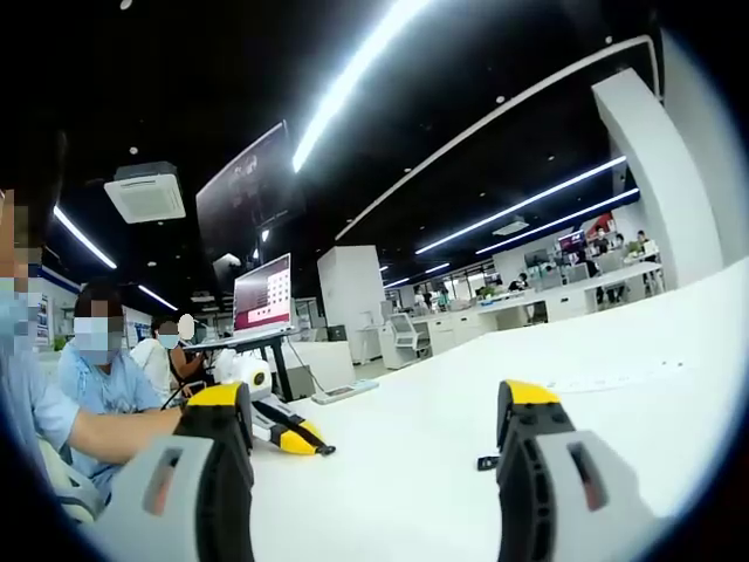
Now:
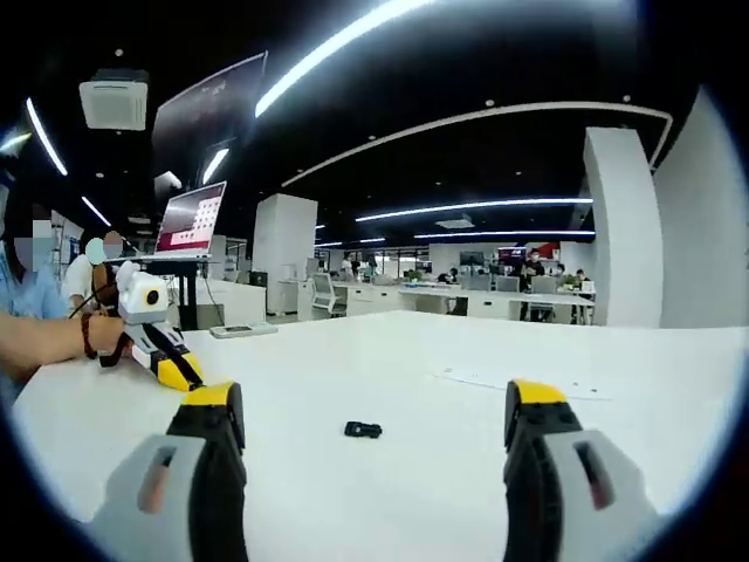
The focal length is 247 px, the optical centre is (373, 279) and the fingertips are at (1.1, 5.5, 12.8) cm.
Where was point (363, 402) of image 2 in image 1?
[479, 435]
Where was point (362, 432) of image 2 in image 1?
[492, 465]
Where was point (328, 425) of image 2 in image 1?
[458, 465]
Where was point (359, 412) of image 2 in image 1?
[482, 446]
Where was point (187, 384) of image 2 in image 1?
[313, 448]
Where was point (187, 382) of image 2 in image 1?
[313, 447]
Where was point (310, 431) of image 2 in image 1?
[444, 475]
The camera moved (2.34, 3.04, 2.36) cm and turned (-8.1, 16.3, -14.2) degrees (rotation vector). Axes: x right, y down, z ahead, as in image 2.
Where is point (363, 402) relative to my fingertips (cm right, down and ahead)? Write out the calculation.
Match in image 1: (479, 435)
Lens distortion: too large to triangulate
Estimated depth: about 25.5 cm
Right of the camera: about -1.1 cm
Down from the camera: about 13.9 cm
Offset = (right, down, depth) - fingertips = (-1.1, 13.9, 25.5) - (1.1, 5.5, 12.8) = (-2.2, 8.4, 12.7) cm
Is that point where the fingertips would close? no
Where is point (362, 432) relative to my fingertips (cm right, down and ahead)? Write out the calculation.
Match in image 1: (492, 465)
Lens distortion: too large to triangulate
Estimated depth: about 18.8 cm
Right of the camera: about -1.0 cm
Down from the camera: about 13.6 cm
Offset = (right, down, depth) - fingertips = (-1.0, 13.6, 18.8) - (1.1, 5.5, 12.8) = (-2.1, 8.1, 6.0) cm
Is that point where the fingertips would close? no
